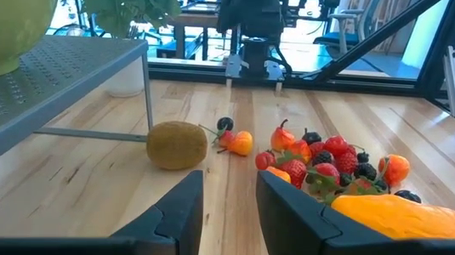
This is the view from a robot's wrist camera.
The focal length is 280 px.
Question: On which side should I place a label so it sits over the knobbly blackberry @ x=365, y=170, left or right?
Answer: right

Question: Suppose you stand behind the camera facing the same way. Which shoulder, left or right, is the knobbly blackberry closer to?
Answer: right

